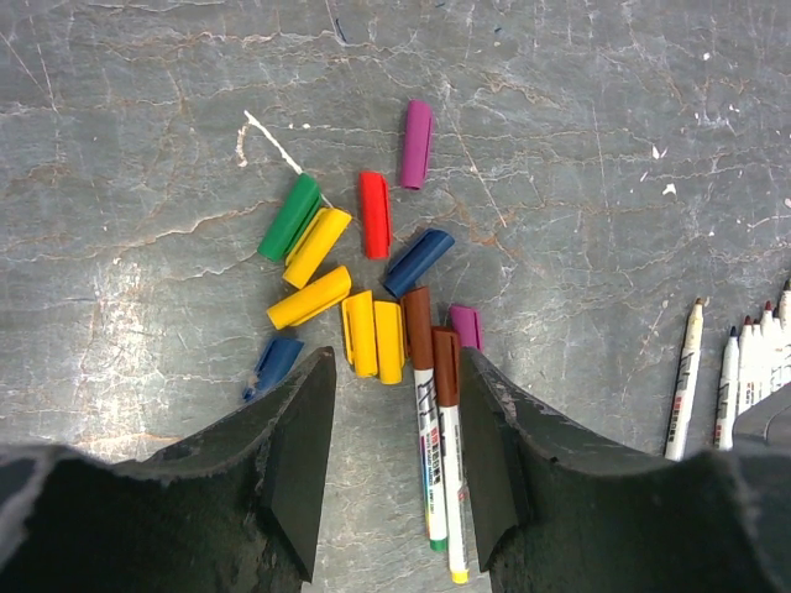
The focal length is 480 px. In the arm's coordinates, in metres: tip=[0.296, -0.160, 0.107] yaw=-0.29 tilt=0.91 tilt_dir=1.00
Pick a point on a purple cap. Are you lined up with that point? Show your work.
Purple cap: pixel (418, 111)
Where the gripper would land, going straight down: (333, 331)
Offset right in the picture: about 0.040 m
Offset up in the picture: about 0.107 m
Picture right, in the arm's axes = (cos(yaw), sin(yaw)) = (cos(-0.29), sin(-0.29)) = (0.958, -0.286)
Picture up, in the arm's axes = (-sin(yaw), cos(yaw)) = (0.286, 0.958)
Move = offset right * picture right + offset up * picture up = 0.040 * (0.958, -0.286) + 0.107 * (0.286, 0.958) = (0.069, 0.091) m
Target = tip + move = (0.296, -0.160) + (0.069, 0.091) = (0.365, -0.069) m
Length of the move = sqrt(0.069^2 + 0.091^2) = 0.114 m
Lined up (within 0.02 m)? 0.114 >= 0.02, so no
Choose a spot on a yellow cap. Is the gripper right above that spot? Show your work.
Yellow cap: pixel (328, 225)
Where the gripper would land, going straight down: (333, 331)
Offset right in the picture: about -0.004 m
Offset up in the picture: about 0.050 m
Picture right, in the arm's axes = (cos(yaw), sin(yaw)) = (cos(-0.29), sin(-0.29)) = (0.958, -0.286)
Picture up, in the arm's axes = (-sin(yaw), cos(yaw)) = (0.286, 0.958)
Move = offset right * picture right + offset up * picture up = -0.004 * (0.958, -0.286) + 0.050 * (0.286, 0.958) = (0.010, 0.049) m
Target = tip + move = (0.296, -0.160) + (0.010, 0.049) = (0.306, -0.111) m
Length of the move = sqrt(0.010^2 + 0.049^2) = 0.050 m
Lined up (within 0.02 m)? 0.050 >= 0.02, so no
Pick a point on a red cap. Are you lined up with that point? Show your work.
Red cap: pixel (375, 194)
Where the gripper would land, going straight down: (333, 331)
Offset right in the picture: about 0.018 m
Offset up in the picture: about 0.065 m
Picture right, in the arm's axes = (cos(yaw), sin(yaw)) = (cos(-0.29), sin(-0.29)) = (0.958, -0.286)
Picture up, in the arm's axes = (-sin(yaw), cos(yaw)) = (0.286, 0.958)
Move = offset right * picture right + offset up * picture up = 0.018 * (0.958, -0.286) + 0.065 * (0.286, 0.958) = (0.036, 0.057) m
Target = tip + move = (0.296, -0.160) + (0.036, 0.057) = (0.332, -0.103) m
Length of the move = sqrt(0.036^2 + 0.057^2) = 0.067 m
Lined up (within 0.02 m)? 0.067 >= 0.02, so no
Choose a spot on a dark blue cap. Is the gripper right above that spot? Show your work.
Dark blue cap: pixel (435, 241)
Where the gripper would land, going straight down: (333, 331)
Offset right in the picture: about 0.049 m
Offset up in the picture: about 0.044 m
Picture right, in the arm's axes = (cos(yaw), sin(yaw)) = (cos(-0.29), sin(-0.29)) = (0.958, -0.286)
Picture up, in the arm's axes = (-sin(yaw), cos(yaw)) = (0.286, 0.958)
Move = offset right * picture right + offset up * picture up = 0.049 * (0.958, -0.286) + 0.044 * (0.286, 0.958) = (0.060, 0.028) m
Target = tip + move = (0.296, -0.160) + (0.060, 0.028) = (0.356, -0.132) m
Length of the move = sqrt(0.060^2 + 0.028^2) = 0.066 m
Lined up (within 0.02 m)? 0.066 >= 0.02, so no
